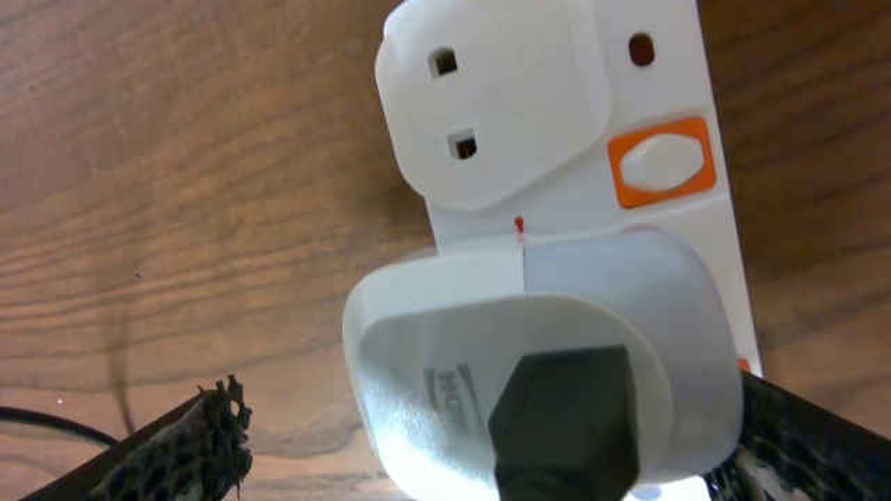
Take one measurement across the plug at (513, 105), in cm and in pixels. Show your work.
Physical size ≈ 5.0 cm
Edge pixels: (383, 105), (610, 105)
Apparent size = 610 − 383 = 227 px
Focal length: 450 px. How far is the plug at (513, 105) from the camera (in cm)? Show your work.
Depth = focal length × physical size ÷ apparent size = 450 × 5.0 ÷ 227 = 9.9 cm
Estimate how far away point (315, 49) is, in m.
0.139
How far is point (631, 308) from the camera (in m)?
0.070
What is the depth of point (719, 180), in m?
0.096
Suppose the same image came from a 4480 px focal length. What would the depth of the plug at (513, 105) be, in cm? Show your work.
Depth = focal length × physical size ÷ apparent size = 4480 × 5.0 ÷ 227 = 98.7 cm
